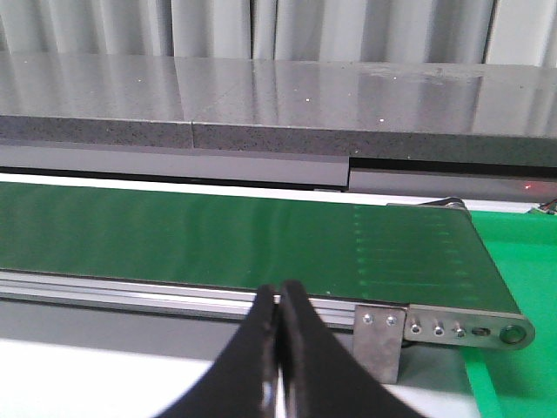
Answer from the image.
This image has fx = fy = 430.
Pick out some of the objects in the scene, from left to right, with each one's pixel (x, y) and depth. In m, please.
1. green metal panel: [433, 256], 0.349 m
2. green mat: [523, 247], 0.481 m

